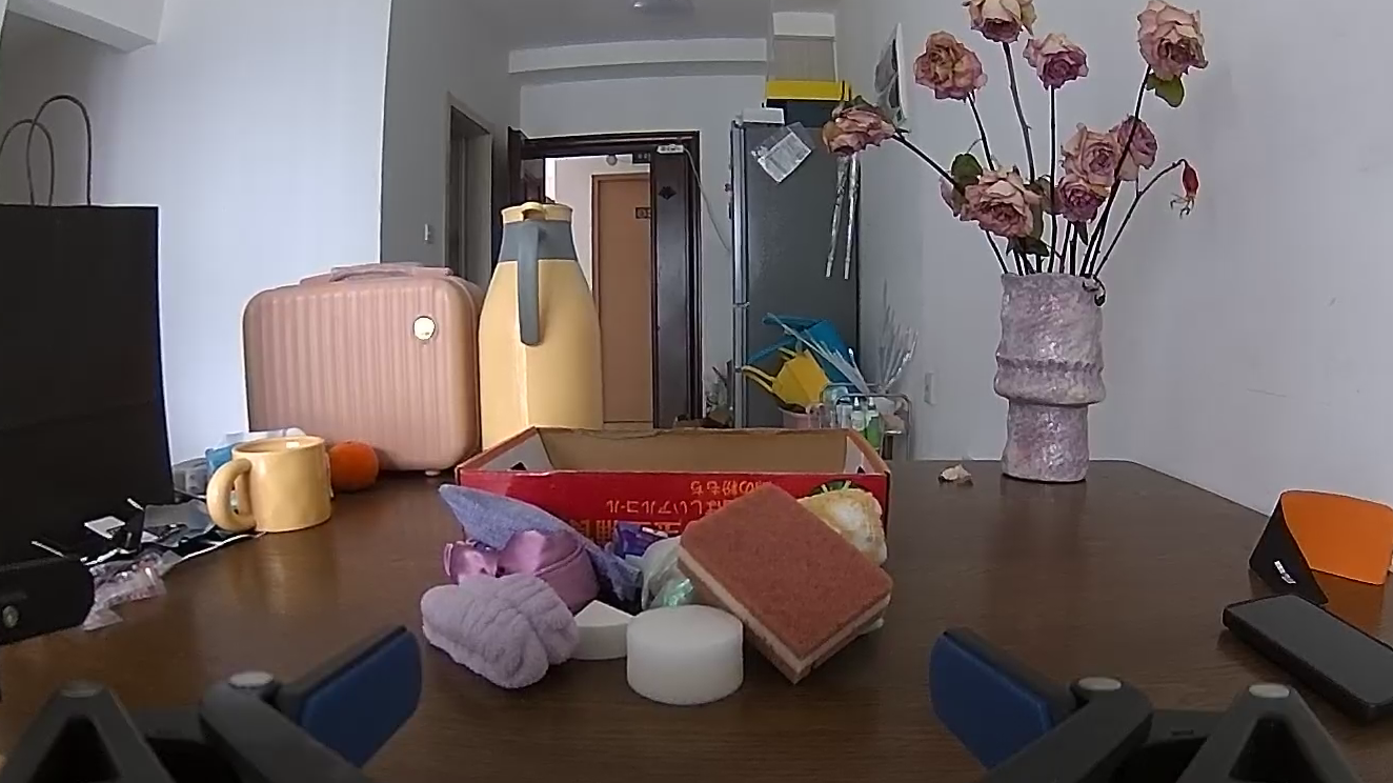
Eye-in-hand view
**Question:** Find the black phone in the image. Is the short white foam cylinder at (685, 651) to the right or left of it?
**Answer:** left

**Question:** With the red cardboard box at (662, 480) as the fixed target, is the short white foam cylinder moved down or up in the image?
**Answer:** up

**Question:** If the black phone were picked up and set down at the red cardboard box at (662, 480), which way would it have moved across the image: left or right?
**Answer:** left

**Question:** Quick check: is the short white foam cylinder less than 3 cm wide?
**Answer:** No.

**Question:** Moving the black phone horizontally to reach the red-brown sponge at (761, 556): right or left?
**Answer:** left

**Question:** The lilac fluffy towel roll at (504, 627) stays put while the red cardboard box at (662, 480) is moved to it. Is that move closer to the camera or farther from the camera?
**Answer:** closer

